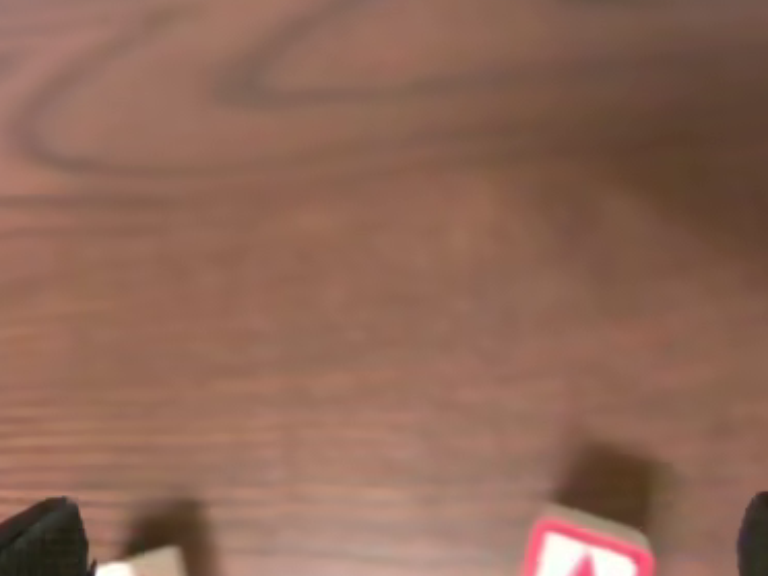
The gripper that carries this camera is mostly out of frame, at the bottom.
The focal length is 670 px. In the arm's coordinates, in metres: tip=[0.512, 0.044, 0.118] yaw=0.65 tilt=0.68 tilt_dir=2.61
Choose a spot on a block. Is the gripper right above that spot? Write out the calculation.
Block: pixel (589, 564)
Spot straight below the gripper: (518, 484)
Error right in the image: about 0.022 m
Error up in the image: about -0.018 m
Image right, in the arm's axes = (cos(yaw), sin(yaw)) = (cos(0.65), sin(0.65)) = (0.796, 0.605)
Image up, in the arm's axes = (-sin(yaw), cos(yaw)) = (-0.605, 0.796)
Move = error right * image right + error up * image up = 0.022 * (0.796, 0.605) + (-0.018) * (-0.605, 0.796) = (0.028, -0.001) m
New position = tip + move = (0.512, 0.044) + (0.028, -0.001) = (0.540, 0.043) m
Distance to move = sqrt(0.028^2 + (-0.001)^2) = 0.028 m
Lined up (within 0.02 m)? 0.028 >= 0.02, so no
